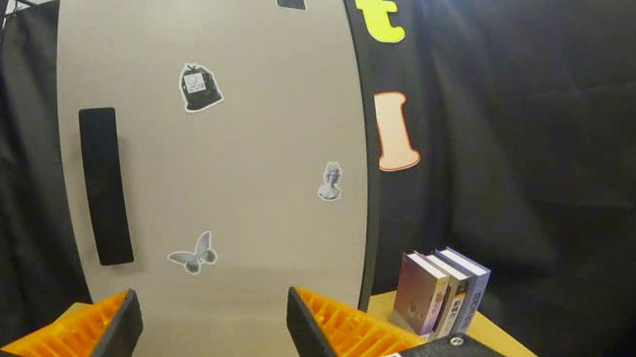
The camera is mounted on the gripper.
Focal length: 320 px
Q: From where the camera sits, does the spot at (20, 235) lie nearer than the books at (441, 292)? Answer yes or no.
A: No.
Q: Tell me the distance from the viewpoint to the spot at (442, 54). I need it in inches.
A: 43.7
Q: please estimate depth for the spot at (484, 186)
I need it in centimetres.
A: 104.3
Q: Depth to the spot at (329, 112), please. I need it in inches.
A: 14.0
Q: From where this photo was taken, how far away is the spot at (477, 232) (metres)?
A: 1.063
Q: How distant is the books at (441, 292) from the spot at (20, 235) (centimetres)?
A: 116.0
